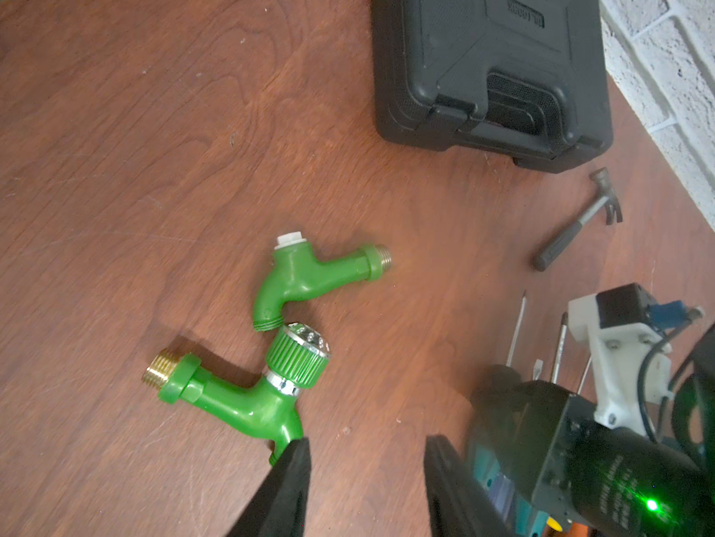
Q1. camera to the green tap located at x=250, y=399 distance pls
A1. 18.8 cm

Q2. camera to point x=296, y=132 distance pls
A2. 23.7 cm

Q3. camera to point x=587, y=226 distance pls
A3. 35.7 cm

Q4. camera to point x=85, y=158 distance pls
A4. 19.1 cm

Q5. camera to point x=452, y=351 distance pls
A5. 27.0 cm

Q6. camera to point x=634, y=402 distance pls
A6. 18.4 cm

